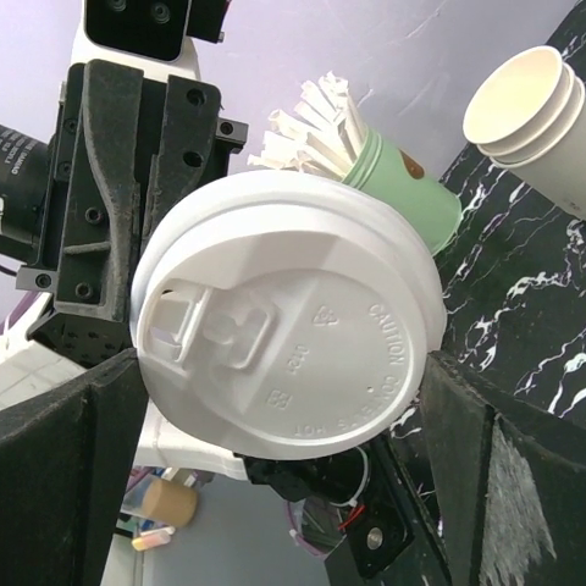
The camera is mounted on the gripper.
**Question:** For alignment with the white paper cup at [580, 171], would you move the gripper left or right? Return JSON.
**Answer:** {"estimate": "right"}

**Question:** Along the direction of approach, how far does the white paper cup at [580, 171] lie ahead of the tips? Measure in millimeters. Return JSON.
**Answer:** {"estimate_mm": 265}

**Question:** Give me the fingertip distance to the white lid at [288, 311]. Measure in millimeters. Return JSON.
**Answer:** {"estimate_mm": 21}

